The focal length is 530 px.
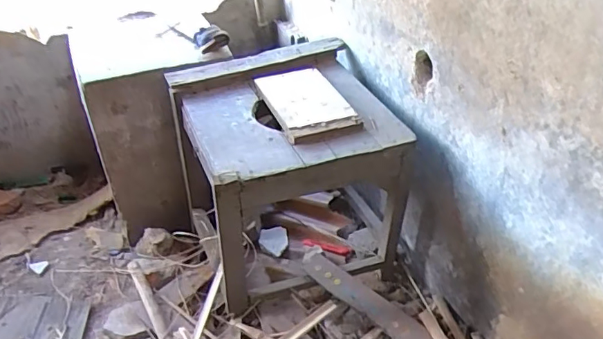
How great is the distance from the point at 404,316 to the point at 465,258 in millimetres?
191

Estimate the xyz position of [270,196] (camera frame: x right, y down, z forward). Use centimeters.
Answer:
(-6.0, 5.1, 100.4)

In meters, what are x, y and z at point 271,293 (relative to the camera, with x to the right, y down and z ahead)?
(-0.070, 0.288, 1.219)

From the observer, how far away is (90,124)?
1293 mm

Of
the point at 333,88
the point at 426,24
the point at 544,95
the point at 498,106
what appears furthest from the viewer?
the point at 333,88

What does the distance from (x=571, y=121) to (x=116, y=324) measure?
3.275 ft

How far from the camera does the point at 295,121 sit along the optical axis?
1.088m

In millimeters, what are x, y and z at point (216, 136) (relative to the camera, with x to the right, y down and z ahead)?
(-171, -66, 1062)

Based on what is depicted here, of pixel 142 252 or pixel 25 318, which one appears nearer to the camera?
pixel 25 318

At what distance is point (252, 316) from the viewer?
1201 millimetres

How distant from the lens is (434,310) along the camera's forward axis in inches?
47.50

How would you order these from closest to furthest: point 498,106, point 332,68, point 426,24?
point 498,106 < point 426,24 < point 332,68

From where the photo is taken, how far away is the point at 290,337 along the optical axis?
3.575ft

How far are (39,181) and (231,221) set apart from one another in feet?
2.672

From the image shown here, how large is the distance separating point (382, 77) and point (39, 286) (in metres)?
0.965

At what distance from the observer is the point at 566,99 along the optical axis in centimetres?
76.0

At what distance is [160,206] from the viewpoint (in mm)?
1370

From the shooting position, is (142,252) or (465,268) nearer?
(465,268)

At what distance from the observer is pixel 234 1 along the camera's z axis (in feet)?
4.894

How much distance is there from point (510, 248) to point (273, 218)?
2.244ft

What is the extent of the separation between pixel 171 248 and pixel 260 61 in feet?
1.724

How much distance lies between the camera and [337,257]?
52.99 inches

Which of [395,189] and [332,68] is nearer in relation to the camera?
[395,189]
